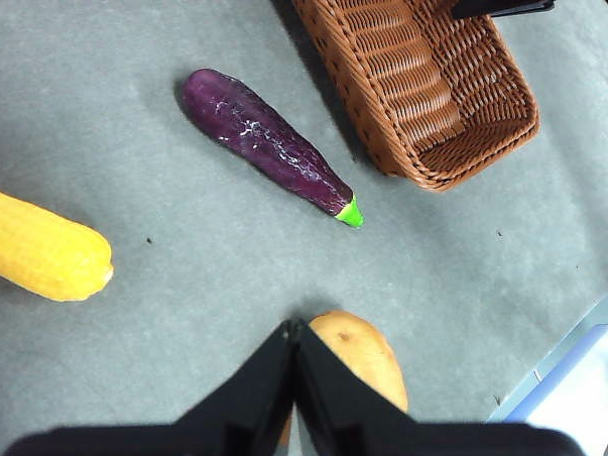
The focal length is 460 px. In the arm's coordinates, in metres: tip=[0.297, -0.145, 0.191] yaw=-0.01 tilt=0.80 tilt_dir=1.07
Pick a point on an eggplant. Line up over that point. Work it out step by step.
Eggplant: at (221, 105)
Going straight down, the gripper lands at: (168, 370)
Error right in the image: about 0.012 m
Error up in the image: about 0.172 m
Image right, in the arm's axes = (cos(yaw), sin(yaw)) = (cos(-0.01), sin(-0.01)) = (1.000, -0.010)
Image up, in the arm's axes = (-sin(yaw), cos(yaw)) = (0.010, 1.000)
Move = error right * image right + error up * image up = 0.012 * (1.000, -0.010) + 0.172 * (0.010, 1.000) = (0.014, 0.172) m
Goal = tip + move = (0.297, -0.145) + (0.014, 0.172) = (0.311, 0.027) m
Distance to move = sqrt(0.014^2 + 0.172^2) = 0.173 m
Lined up before moving (within 0.02 m)? 0.173 >= 0.02, so no
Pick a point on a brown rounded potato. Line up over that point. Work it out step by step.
Brown rounded potato: at (351, 337)
Going straight down, the gripper lands at: (168, 370)
Error right in the image: about 0.106 m
Error up in the image: about 0.021 m
Image right, in the arm's axes = (cos(yaw), sin(yaw)) = (cos(-0.01), sin(-0.01)) = (1.000, -0.010)
Image up, in the arm's axes = (-sin(yaw), cos(yaw)) = (0.010, 1.000)
Move = error right * image right + error up * image up = 0.106 * (1.000, -0.010) + 0.021 * (0.010, 1.000) = (0.106, 0.020) m
Goal = tip + move = (0.297, -0.145) + (0.106, 0.020) = (0.403, -0.125) m
Distance to move = sqrt(0.106^2 + 0.020^2) = 0.108 m
Lined up before moving (within 0.02 m)? 0.108 >= 0.02, so no
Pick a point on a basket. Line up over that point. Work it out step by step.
Basket: at (434, 91)
Going straight down, the gripper lands at: (168, 370)
Error right in the image: about 0.236 m
Error up in the image: about 0.274 m
Image right, in the arm's axes = (cos(yaw), sin(yaw)) = (cos(-0.01), sin(-0.01)) = (1.000, -0.010)
Image up, in the arm's axes = (-sin(yaw), cos(yaw)) = (0.010, 1.000)
Move = error right * image right + error up * image up = 0.236 * (1.000, -0.010) + 0.274 * (0.010, 1.000) = (0.239, 0.272) m
Goal = tip + move = (0.297, -0.145) + (0.239, 0.272) = (0.536, 0.127) m
Distance to move = sqrt(0.239^2 + 0.272^2) = 0.362 m
Lined up before moving (within 0.02 m)? 0.362 >= 0.02, so no
